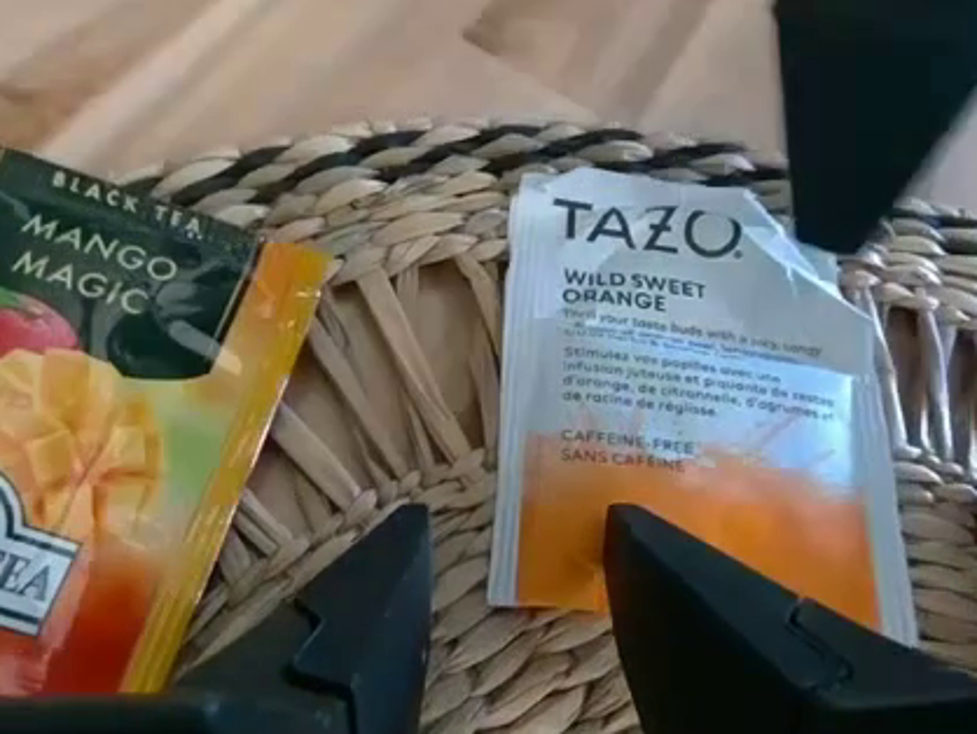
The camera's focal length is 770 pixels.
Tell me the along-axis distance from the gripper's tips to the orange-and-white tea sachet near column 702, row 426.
0.5 inches

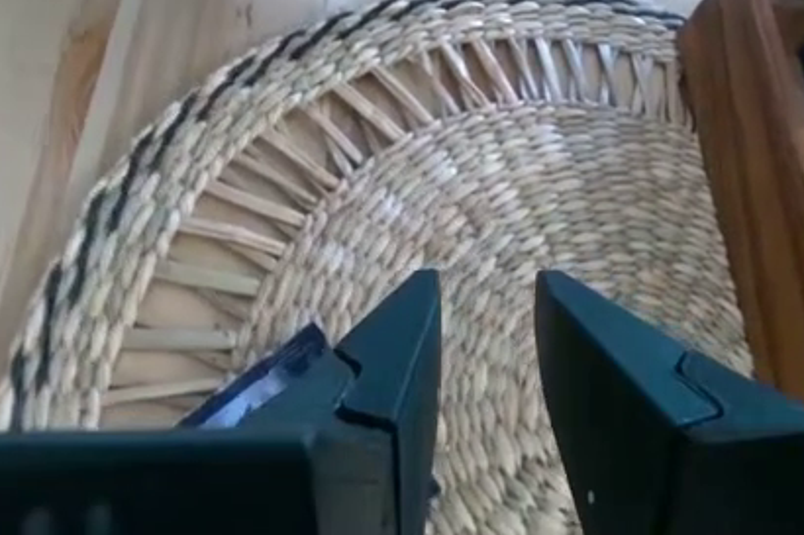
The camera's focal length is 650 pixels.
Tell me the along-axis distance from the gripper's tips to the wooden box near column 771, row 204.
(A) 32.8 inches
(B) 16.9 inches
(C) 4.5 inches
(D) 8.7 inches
(C) 4.5 inches

